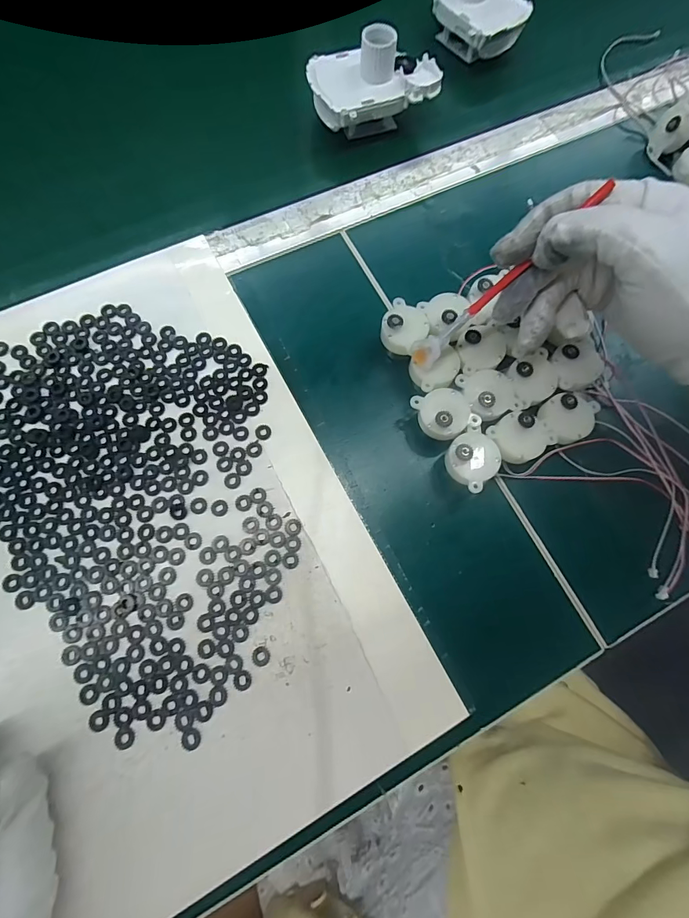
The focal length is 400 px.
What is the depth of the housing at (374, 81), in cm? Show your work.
Opposite edges: (321, 122), (434, 58)
True size ≈ 10.7 cm
Apparent size = √((434 − 321)² + (122 − 58)²) = 130 px
Distance = focal length × true size / apparent size = 400 × 10.7 / 130 = 32.9 cm
